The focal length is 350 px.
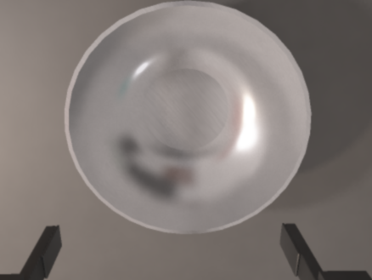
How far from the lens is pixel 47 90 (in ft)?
0.972

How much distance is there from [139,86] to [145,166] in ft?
0.229

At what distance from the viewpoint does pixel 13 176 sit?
32.7 cm

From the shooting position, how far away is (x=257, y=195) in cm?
28.1

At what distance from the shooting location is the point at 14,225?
34.7 cm

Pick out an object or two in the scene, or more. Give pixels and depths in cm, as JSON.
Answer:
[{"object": "bowl", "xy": [187, 116], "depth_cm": 30.1}]

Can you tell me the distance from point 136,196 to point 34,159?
10.7 cm

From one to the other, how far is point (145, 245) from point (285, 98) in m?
0.202

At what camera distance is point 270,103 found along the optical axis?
27.7 cm

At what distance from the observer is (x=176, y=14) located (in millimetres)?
235

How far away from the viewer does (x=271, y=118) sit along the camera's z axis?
0.281 m

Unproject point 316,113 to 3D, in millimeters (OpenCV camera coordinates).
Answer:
(111, -23, 304)

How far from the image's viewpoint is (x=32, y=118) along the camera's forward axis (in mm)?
306

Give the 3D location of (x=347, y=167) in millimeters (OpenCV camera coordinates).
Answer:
(145, 25, 323)

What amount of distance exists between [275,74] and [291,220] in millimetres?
156
